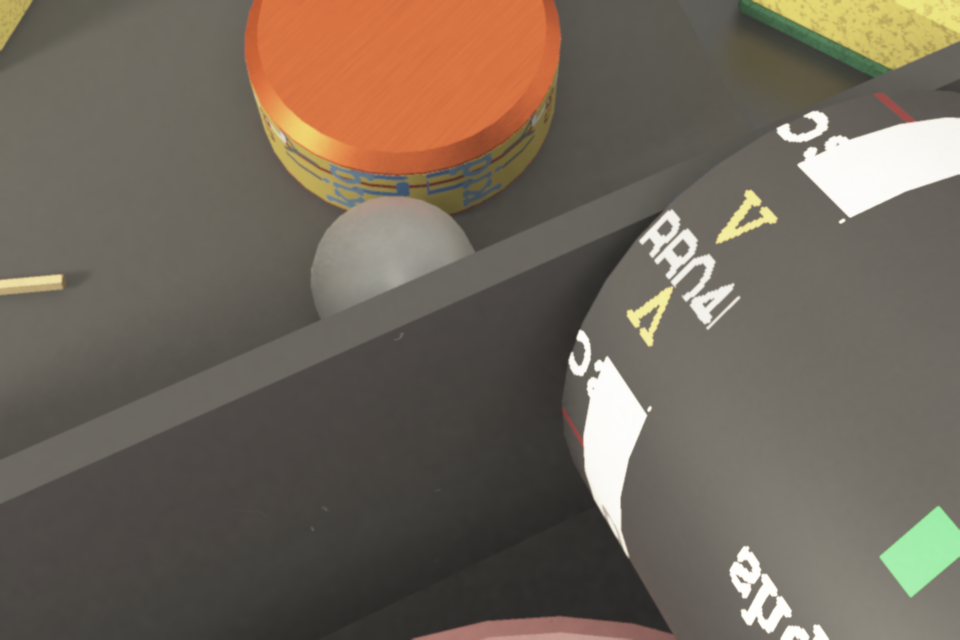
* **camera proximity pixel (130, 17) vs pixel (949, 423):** Pixel (949, 423).
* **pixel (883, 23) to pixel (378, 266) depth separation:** 5 cm.
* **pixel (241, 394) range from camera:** 16 cm.
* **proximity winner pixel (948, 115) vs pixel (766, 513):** Pixel (766, 513).
